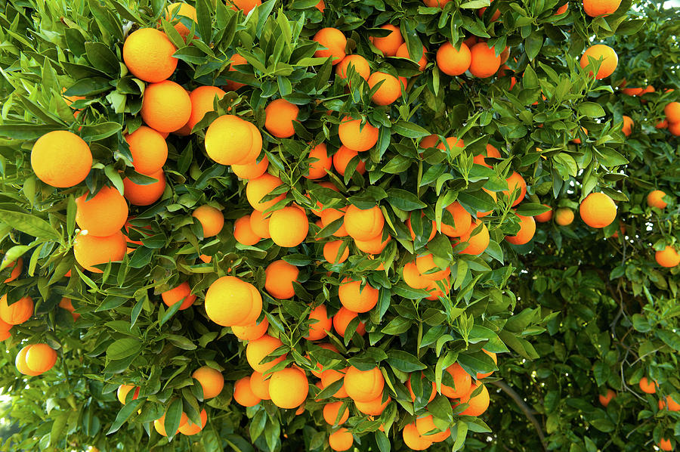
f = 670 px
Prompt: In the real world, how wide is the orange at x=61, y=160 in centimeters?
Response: roughly 7cm

